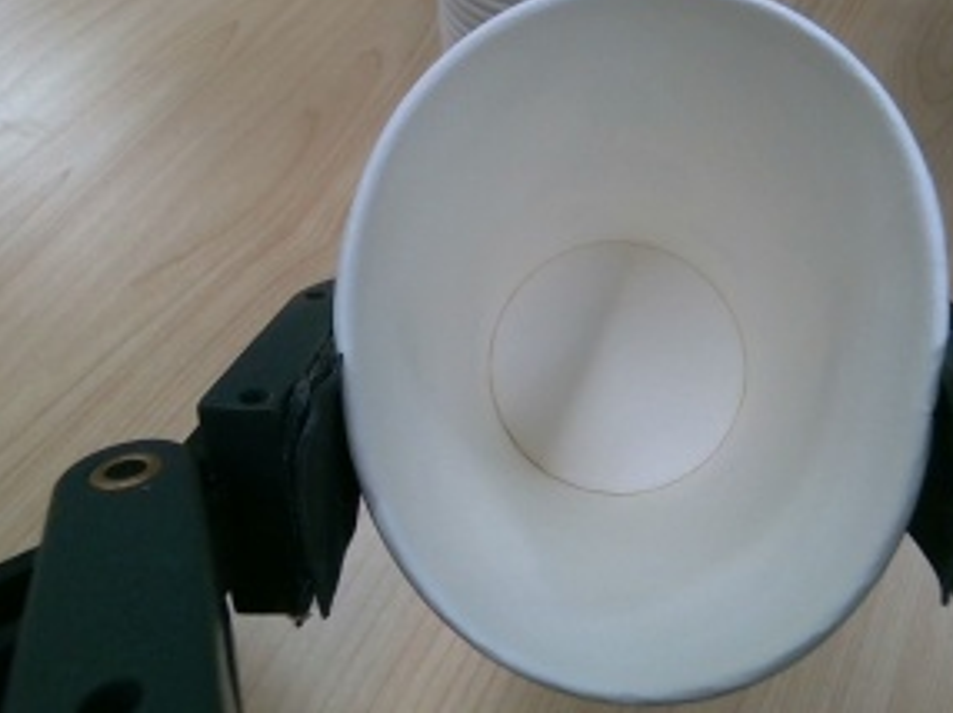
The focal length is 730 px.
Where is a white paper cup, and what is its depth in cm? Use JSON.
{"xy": [641, 304], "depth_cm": 13.5}
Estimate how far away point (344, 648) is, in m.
0.20
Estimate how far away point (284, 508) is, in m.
0.07
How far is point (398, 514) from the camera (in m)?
0.08
